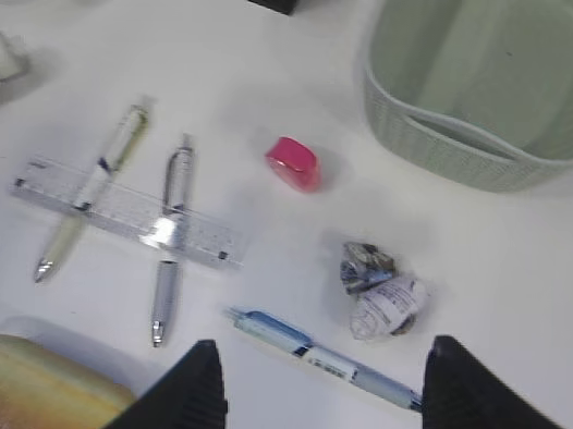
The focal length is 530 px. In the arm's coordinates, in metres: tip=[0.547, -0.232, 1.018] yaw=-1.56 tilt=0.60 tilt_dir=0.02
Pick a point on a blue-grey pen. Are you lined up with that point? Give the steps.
Blue-grey pen: at (322, 359)
Spot straight below the gripper: (316, 339)
Gap right in the image ≈ 0.004 m
Gap up in the image ≈ -0.012 m
Image right, in the arm's axes = (cos(yaw), sin(yaw)) = (cos(-1.56), sin(-1.56)) = (0.011, -1.000)
Image up, in the arm's axes = (-sin(yaw), cos(yaw)) = (1.000, 0.011)
Move = gap right × image right + gap up × image up = 0.004 × (0.011, -1.000) + (-0.012) × (1.000, 0.011) = (-0.012, -0.004) m
New position = tip + move = (0.547, -0.232) + (-0.012, -0.004) = (0.535, -0.236) m
Length of the move = √((-0.012)² + (-0.004)²) = 0.013 m
Lined up (within 0.02 m)? 0.013 < 0.02, so yes
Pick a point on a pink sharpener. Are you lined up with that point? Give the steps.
Pink sharpener: at (292, 163)
Spot straight below the gripper: (316, 339)
Gap right in the image ≈ -0.015 m
Gap up in the image ≈ 0.113 m
Image right, in the arm's axes = (cos(yaw), sin(yaw)) = (cos(-1.56), sin(-1.56)) = (0.011, -1.000)
Image up, in the arm's axes = (-sin(yaw), cos(yaw)) = (1.000, 0.011)
Move = gap right × image right + gap up × image up = -0.015 × (0.011, -1.000) + 0.113 × (1.000, 0.011) = (0.113, 0.016) m
New position = tip + move = (0.547, -0.232) + (0.113, 0.016) = (0.660, -0.216) m
Length of the move = √(0.113² + 0.016²) = 0.114 m
Lined up (within 0.02 m)? 0.114 ≥ 0.02, so no
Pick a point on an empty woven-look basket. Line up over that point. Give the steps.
Empty woven-look basket: at (464, 142)
Spot straight below the gripper: (316, 339)
Gap right in the image ≈ 0.085 m
Gap up in the image ≈ 0.111 m
Image right, in the arm's axes = (cos(yaw), sin(yaw)) = (cos(-1.56), sin(-1.56)) = (0.011, -1.000)
Image up, in the arm's axes = (-sin(yaw), cos(yaw)) = (1.000, 0.011)
Move = gap right × image right + gap up × image up = 0.085 × (0.011, -1.000) + 0.111 × (1.000, 0.011) = (0.112, -0.084) m
New position = tip + move = (0.547, -0.232) + (0.112, -0.084) = (0.659, -0.316) m
Length of the move = √(0.112² + (-0.084)²) = 0.140 m
Lined up to begin with (within 0.02 m)? 0.140 ≥ 0.02, so no
